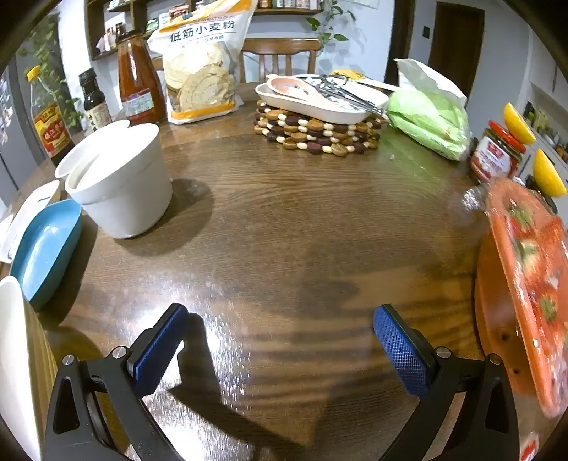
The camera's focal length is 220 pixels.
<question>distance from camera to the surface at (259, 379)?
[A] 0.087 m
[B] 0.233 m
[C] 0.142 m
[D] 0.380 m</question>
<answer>A</answer>
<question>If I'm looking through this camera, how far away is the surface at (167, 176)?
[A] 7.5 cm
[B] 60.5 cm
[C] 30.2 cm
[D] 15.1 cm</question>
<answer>D</answer>
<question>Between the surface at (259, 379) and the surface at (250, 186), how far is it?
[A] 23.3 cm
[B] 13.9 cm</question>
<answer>B</answer>
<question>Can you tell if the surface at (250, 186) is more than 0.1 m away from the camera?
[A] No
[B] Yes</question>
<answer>B</answer>
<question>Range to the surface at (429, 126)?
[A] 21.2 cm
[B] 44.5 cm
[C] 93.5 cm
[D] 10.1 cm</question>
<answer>A</answer>
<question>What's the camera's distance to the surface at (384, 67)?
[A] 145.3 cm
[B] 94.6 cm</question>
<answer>B</answer>
